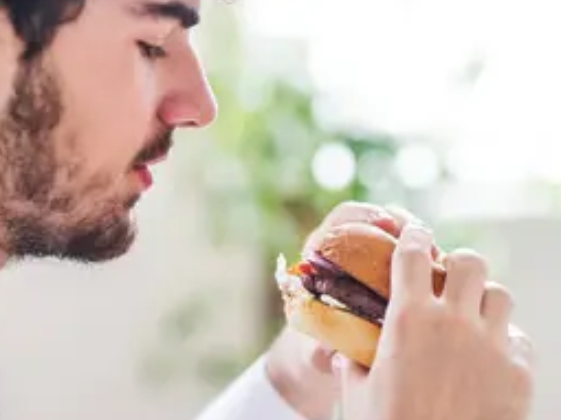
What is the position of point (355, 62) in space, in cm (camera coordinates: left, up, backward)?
(-15, 29, -273)

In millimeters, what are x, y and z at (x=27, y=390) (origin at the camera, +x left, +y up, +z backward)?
(467, -333, -2537)

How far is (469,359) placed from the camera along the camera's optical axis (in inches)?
37.8

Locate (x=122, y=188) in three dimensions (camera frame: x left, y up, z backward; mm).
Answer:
(120, 17, -1043)

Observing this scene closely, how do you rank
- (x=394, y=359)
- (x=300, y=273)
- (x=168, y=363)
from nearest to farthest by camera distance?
(x=394, y=359) < (x=300, y=273) < (x=168, y=363)

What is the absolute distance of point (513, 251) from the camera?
2.83 metres

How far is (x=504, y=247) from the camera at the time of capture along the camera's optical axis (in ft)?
9.23

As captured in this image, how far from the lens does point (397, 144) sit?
2532mm

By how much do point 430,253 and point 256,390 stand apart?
0.32 meters

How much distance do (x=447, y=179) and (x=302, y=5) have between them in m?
0.45

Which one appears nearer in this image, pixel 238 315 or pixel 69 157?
pixel 69 157

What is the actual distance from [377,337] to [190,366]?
1461 mm

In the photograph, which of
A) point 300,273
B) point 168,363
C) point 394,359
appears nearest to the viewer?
point 394,359

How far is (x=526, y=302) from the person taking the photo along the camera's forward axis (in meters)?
2.86

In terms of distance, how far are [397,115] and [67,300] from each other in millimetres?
732

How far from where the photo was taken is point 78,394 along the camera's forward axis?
101 inches

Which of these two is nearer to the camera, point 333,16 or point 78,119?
point 78,119

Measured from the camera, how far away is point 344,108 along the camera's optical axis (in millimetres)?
2567

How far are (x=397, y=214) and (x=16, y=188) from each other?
16.7 inches

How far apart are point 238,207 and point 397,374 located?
1546mm

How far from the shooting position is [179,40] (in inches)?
41.4

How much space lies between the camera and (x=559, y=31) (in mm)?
2939
